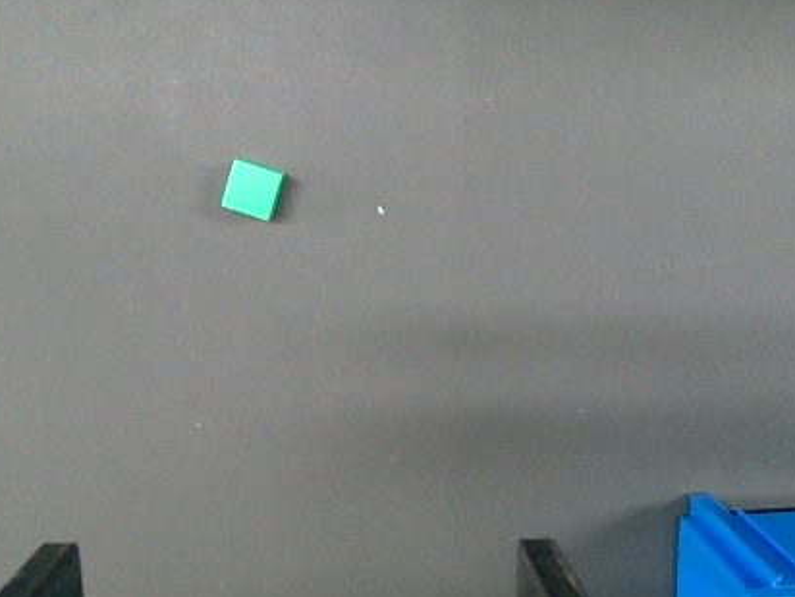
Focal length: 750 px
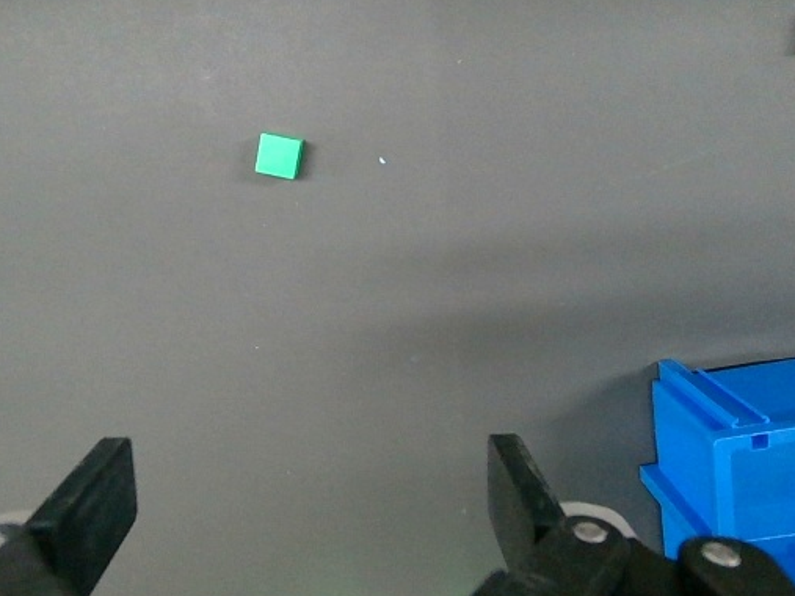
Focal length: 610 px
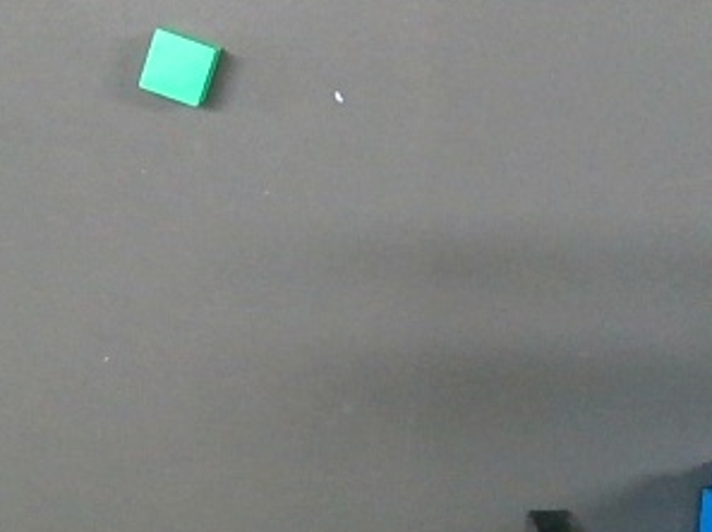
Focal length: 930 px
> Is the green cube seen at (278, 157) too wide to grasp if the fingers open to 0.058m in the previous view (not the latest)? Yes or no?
no
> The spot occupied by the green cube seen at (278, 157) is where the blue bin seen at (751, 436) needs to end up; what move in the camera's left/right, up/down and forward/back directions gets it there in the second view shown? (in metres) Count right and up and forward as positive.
-0.379, 0.229, 0.080
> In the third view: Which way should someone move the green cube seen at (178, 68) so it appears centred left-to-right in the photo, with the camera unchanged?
right
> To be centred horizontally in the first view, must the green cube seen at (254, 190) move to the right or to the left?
right
